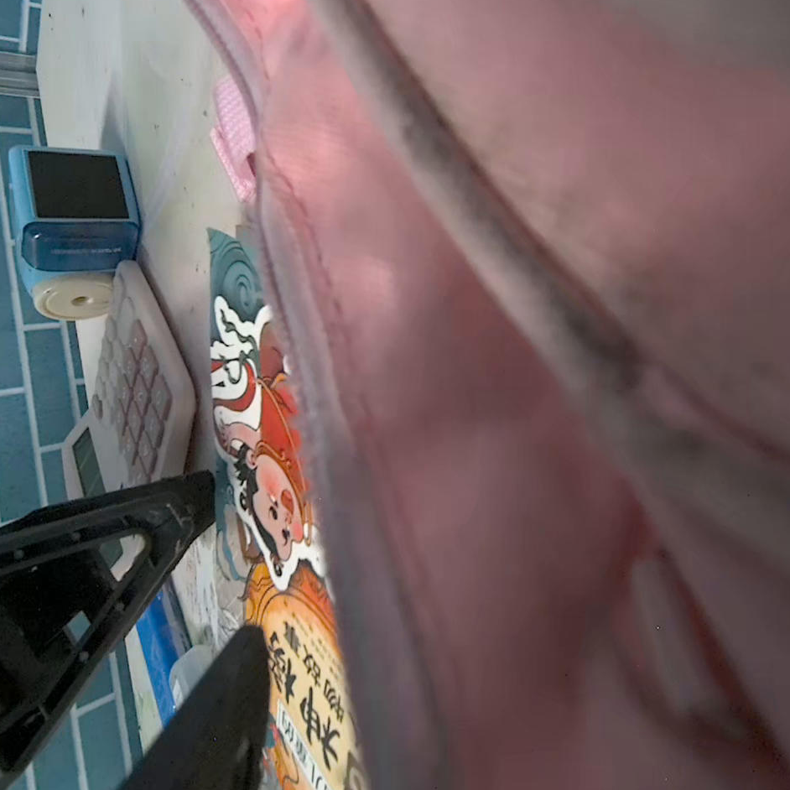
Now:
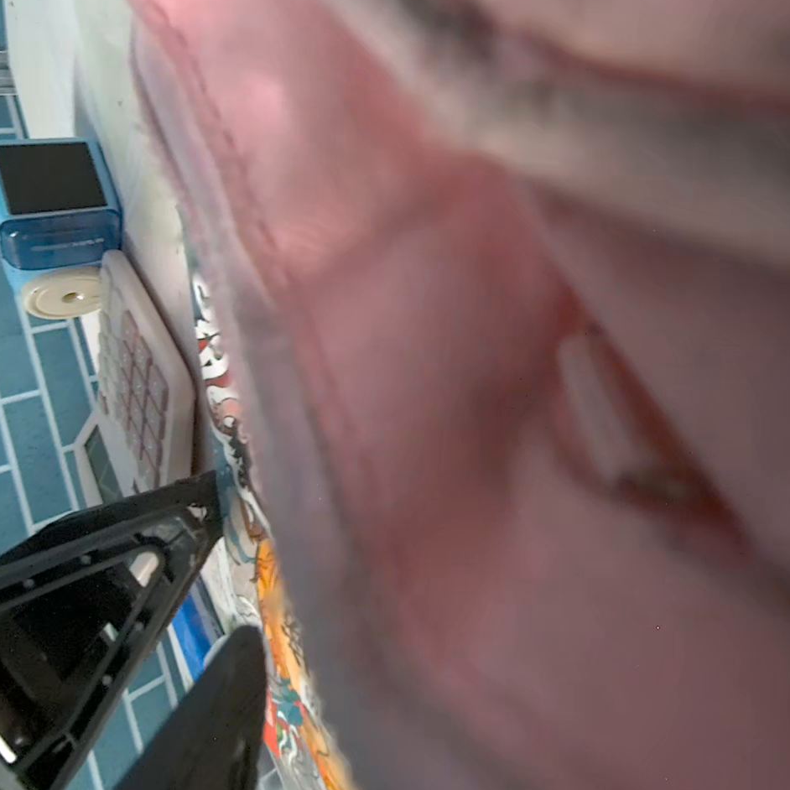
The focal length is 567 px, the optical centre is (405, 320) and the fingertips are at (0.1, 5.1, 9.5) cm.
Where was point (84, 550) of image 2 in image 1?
[74, 527]
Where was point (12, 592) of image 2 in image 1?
[0, 561]
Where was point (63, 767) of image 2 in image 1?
[32, 740]
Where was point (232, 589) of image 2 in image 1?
[214, 602]
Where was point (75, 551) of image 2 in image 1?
[65, 527]
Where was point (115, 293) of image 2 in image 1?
[126, 302]
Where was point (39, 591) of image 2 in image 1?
[27, 563]
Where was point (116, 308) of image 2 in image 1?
[126, 315]
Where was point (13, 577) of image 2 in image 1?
[4, 547]
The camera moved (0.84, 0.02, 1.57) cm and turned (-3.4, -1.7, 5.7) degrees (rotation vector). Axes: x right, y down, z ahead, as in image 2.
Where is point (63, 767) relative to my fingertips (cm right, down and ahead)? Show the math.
In image 1: (32, 740)
Lens distortion: small, but non-square pixels can throw off triangulation
Depth by eye ~ 18.9 cm
Right of the camera ~ -11.5 cm
Down from the camera ~ 13.9 cm
Offset = (right, down, depth) - fingertips = (-11.5, 13.9, 18.9) - (0.1, 5.1, 9.5) = (-11.6, 8.8, 9.4) cm
Between the fingers? no
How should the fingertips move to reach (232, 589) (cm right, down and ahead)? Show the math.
In image 1: (214, 602)
Lens distortion: small, but non-square pixels can throw off triangulation
Depth by eye ~ 28.1 cm
Right of the camera ~ -8.6 cm
Down from the camera ~ 12.4 cm
Offset = (right, down, depth) - fingertips = (-8.6, 12.4, 28.1) - (0.1, 5.1, 9.5) = (-8.7, 7.3, 18.6) cm
Between the fingers? no
